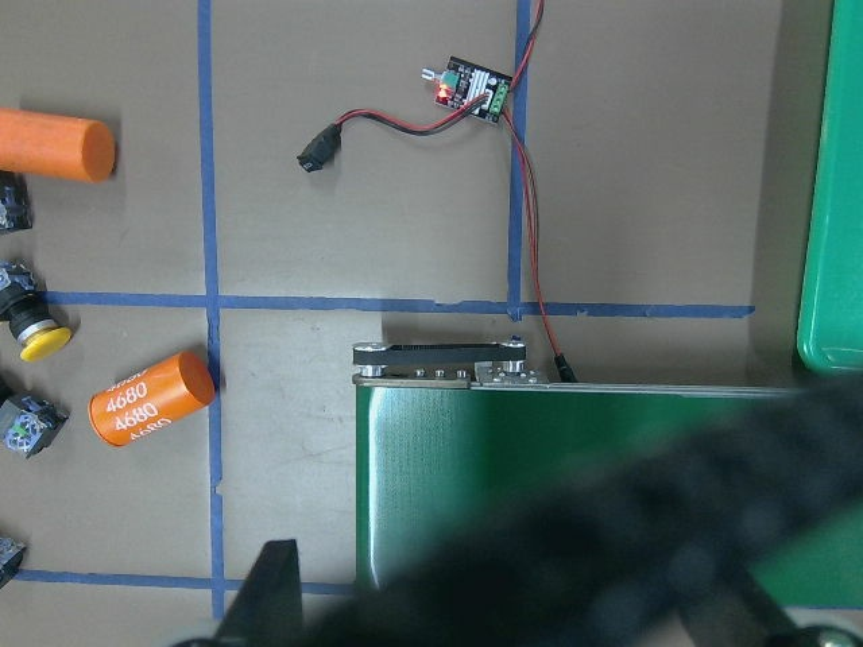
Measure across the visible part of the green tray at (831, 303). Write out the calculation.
True size ~ 23.0 cm
Edges: (829, 53), (829, 371)
Apparent size = 371 - 53 = 318 px
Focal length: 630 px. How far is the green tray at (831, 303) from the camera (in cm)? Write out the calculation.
Distance = focal length * true size / apparent size = 630 * 23.0 / 318 = 45.6 cm
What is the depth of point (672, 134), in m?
0.469
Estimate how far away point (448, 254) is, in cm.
48.5
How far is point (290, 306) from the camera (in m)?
0.496
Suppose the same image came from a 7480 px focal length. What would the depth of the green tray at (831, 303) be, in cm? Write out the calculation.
Distance = focal length * true size / apparent size = 7480 * 23.0 / 318 = 541.0 cm
